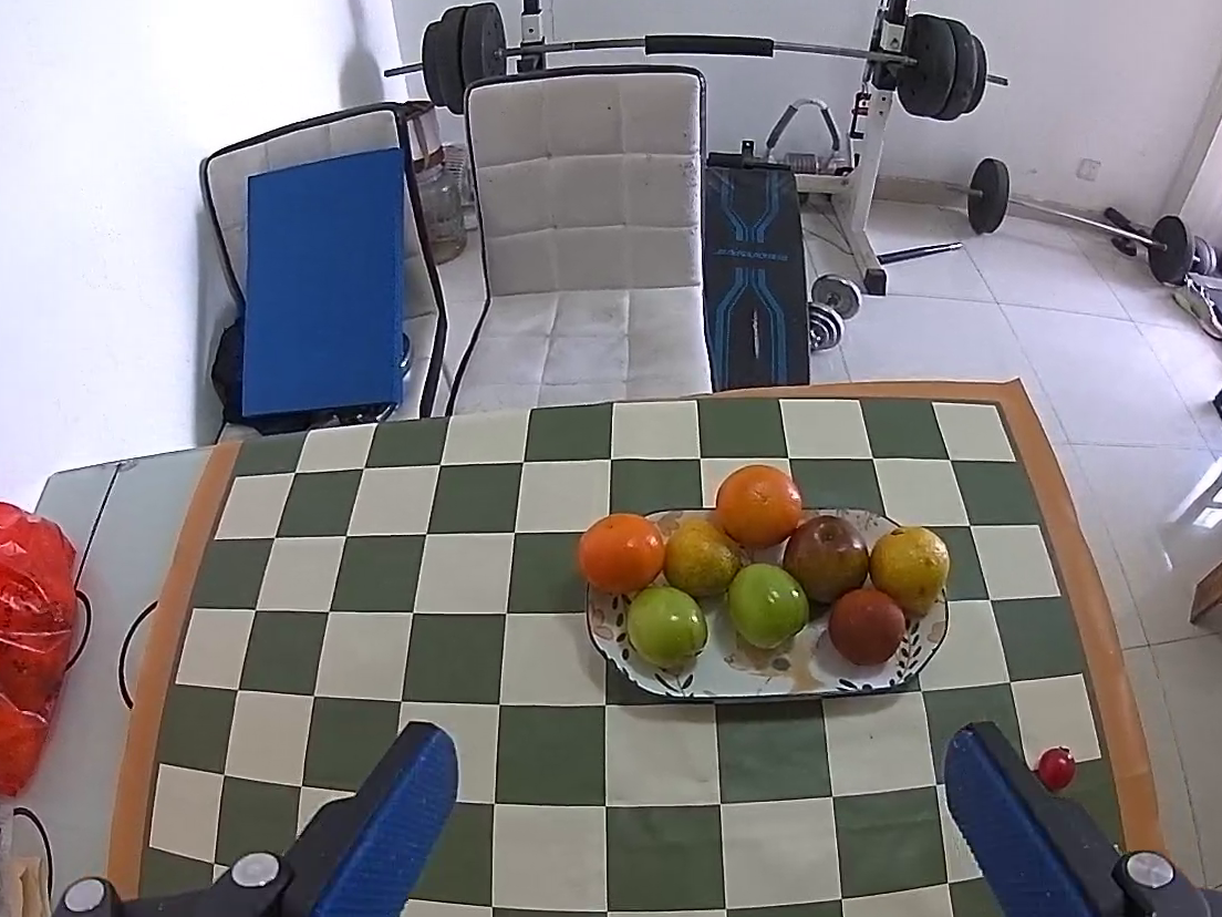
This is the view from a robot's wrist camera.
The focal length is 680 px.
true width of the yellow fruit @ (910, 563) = 6.0 centimeters
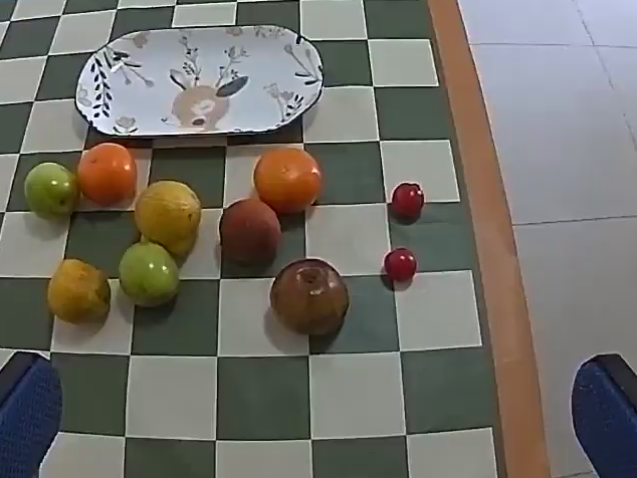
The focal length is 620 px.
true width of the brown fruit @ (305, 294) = 6.7 centimeters
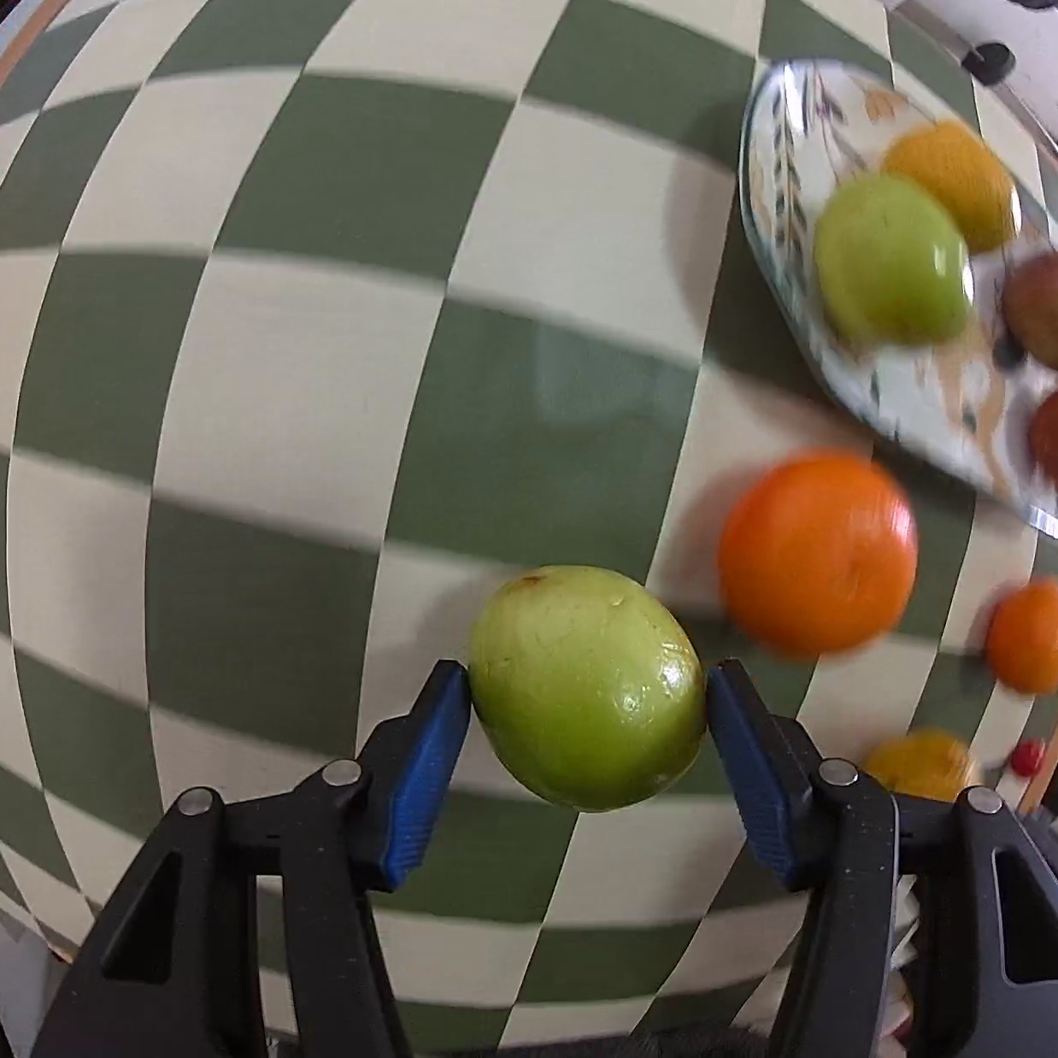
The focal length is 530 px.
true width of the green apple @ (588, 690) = 4.8 centimeters
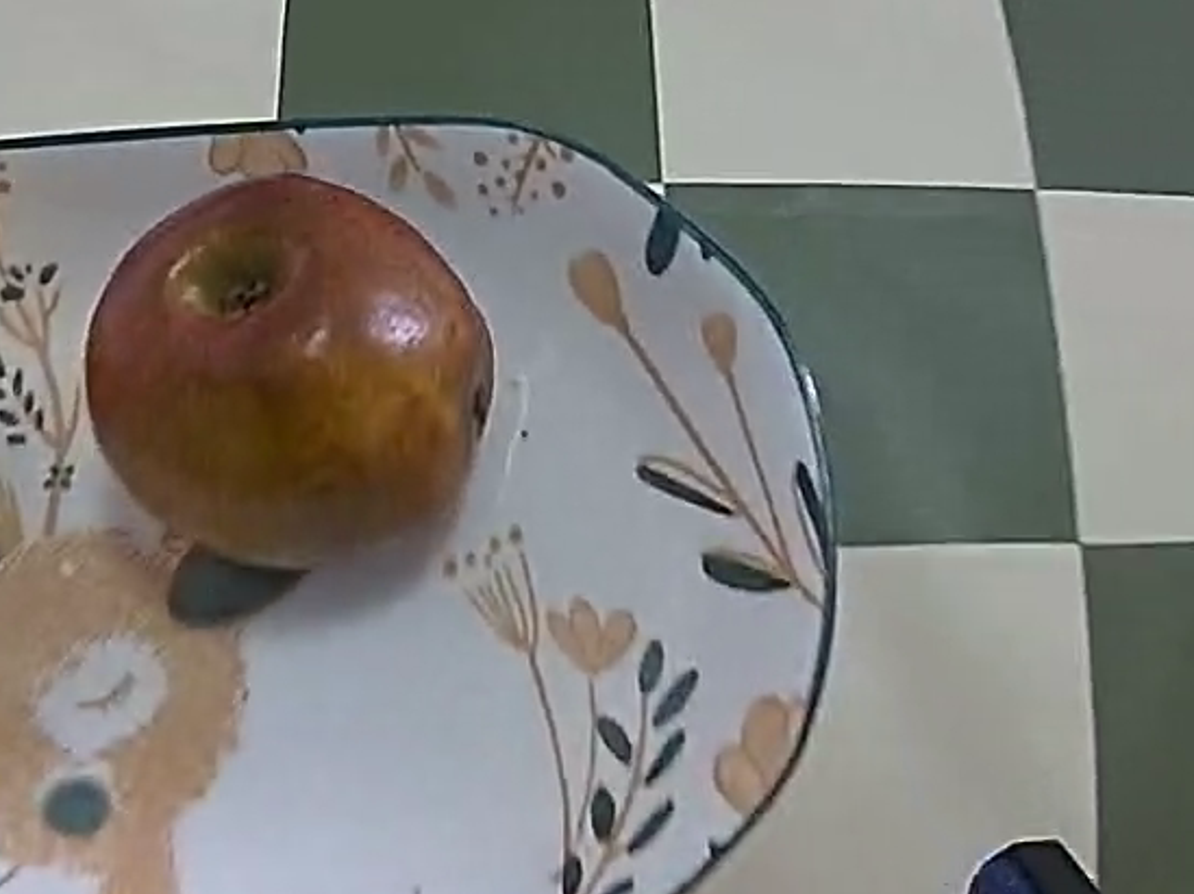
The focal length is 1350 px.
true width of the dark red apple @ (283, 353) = 6.1 centimeters
